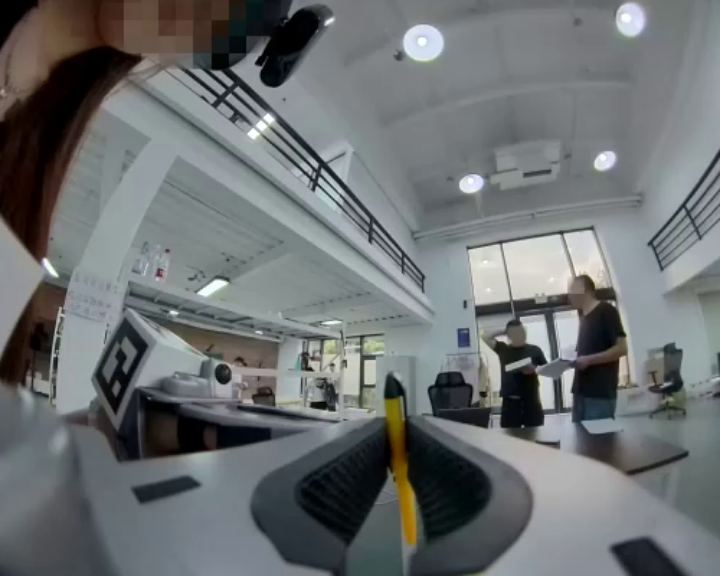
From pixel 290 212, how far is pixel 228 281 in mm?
1518

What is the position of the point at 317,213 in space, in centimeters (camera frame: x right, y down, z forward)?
(-43.0, -73.2, 214.5)

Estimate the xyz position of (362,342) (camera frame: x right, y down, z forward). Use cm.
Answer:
(3.9, 151.8, 604.4)

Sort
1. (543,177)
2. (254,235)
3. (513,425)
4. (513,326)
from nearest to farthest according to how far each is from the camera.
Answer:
(513,425) → (513,326) → (254,235) → (543,177)

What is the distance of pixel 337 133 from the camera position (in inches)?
143.77

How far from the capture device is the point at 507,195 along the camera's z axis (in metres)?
4.451

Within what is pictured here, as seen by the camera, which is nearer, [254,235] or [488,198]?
[254,235]

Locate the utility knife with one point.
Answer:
[399, 478]

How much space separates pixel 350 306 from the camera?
414.3 centimetres

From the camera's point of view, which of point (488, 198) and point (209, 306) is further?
point (488, 198)

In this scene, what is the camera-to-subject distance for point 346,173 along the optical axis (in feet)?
11.182

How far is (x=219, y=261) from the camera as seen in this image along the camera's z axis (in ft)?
9.511

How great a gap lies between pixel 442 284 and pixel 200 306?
15.731ft

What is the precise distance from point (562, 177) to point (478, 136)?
253.0 cm

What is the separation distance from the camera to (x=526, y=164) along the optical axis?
317.5 centimetres

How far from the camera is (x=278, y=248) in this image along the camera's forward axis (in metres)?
2.518

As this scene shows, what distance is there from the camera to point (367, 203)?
159.50 inches

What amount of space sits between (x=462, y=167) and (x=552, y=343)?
4496mm
